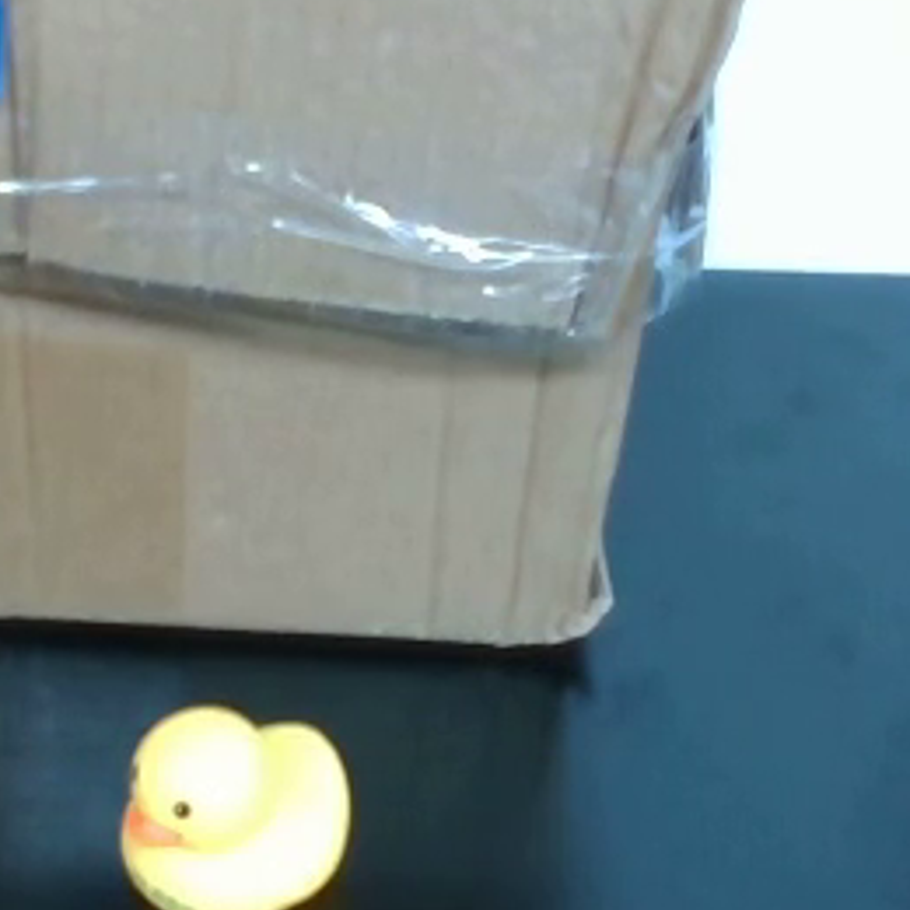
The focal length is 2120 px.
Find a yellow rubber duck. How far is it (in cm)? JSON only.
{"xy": [239, 813], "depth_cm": 43.0}
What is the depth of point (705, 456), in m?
0.59
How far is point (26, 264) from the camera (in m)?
0.44
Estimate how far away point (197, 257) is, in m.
0.43
